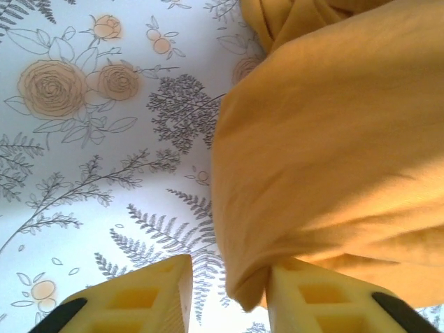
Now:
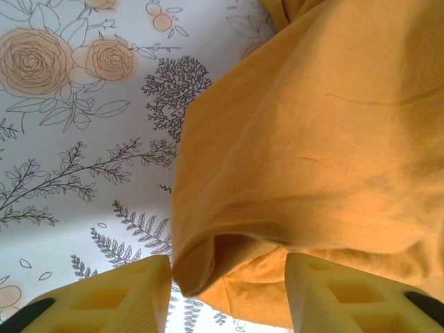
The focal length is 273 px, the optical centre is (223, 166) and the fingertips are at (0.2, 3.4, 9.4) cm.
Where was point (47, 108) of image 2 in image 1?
[67, 127]
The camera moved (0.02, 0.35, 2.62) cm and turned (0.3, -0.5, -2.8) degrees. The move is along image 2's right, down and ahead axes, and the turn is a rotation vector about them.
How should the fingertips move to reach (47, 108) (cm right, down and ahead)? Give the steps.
Same point in image 1: (67, 127)
Lens distortion: small
Without the rotation = (67, 127) rotated by (-0.3, 0.5, 2.8) degrees = (72, 121)
Parallax in x = 72 − 47 = 25 px
Pixels from centre = 72 − 223 = -151 px
Depth = (focal length × move right − pixels from centre × move ahead) ÷ parallax = (273 × 0.02 − (-151) × 2.62) ÷ 25 = (5.46 − (-395.62)) ÷ 25 = 401.08 ÷ 25 = 16.0 cm
Right of the camera ≈ -10.5 cm
Down from the camera ≈ -3.5 cm
From the fingertips = (right, down, depth) − fingertips = (-10.5, -3.5, 16.0) − (0.2, 3.4, 9.4) = (-10.7, -6.9, 6.6) cm
Between the fingers? no
